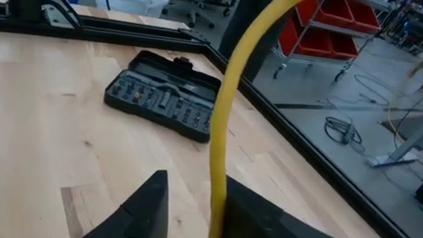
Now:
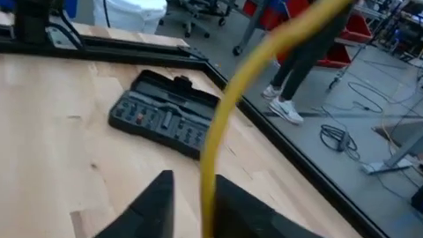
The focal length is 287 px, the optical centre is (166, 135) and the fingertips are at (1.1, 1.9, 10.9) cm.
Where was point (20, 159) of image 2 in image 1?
[11, 134]
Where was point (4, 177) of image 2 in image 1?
out of view
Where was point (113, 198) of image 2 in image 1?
[106, 175]
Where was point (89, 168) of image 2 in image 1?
[82, 145]
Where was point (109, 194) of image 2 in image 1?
[102, 170]
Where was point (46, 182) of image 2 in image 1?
[37, 157]
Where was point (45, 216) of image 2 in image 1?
[35, 191]
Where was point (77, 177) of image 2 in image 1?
[70, 154]
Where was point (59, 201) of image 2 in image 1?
[50, 177]
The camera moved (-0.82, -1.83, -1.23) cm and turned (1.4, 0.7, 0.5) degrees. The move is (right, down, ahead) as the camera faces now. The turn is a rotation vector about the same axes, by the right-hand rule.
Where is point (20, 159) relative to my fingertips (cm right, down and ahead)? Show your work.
In image 1: (11, 134)
Lens distortion: small
Without the rotation = (11, 134) rotated by (-1.4, -0.7, -0.5) degrees = (6, 142)
Disparity in y = 142 - 159 = -17 px
Pixels from centre = 142 - 135 = 7 px
Depth = (focal length × move down - pixels from centre × move ahead) / disparity = (287 × (-1.83) - 7 × (-1.23)) / (-17) = (-525.21 - (-8.61)) / (-17) = -516.6 / (-17) = 30.4 cm
Right of the camera = (x - centre x) × depth / focal length = (20 - 166) × 30.4 / 287 = -15.5 cm
Down from the camera = (y - centre y) × depth / focal length = (159 - 135) × 30.4 / 287 = 2.5 cm
From the fingertips = (right, down, depth) - fingertips = (-15.5, 2.5, 30.4) - (1.1, 1.9, 10.9) = (-16.6, 0.6, 19.5) cm
If I closed now, would that point be between the fingertips? no
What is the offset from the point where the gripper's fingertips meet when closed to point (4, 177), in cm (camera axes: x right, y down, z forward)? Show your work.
In image 1: out of view, so can't triangulate
Depth by eye ≈ 28.6 cm
Right of the camera ≈ -16.3 cm
Down from the camera ≈ 4.2 cm
From the fingertips = (right, down, depth) - fingertips = (-16.3, 4.2, 28.6) - (1.1, 1.9, 10.9) = (-17.4, 2.3, 17.7) cm
If I closed now, would that point be between the fingertips? no
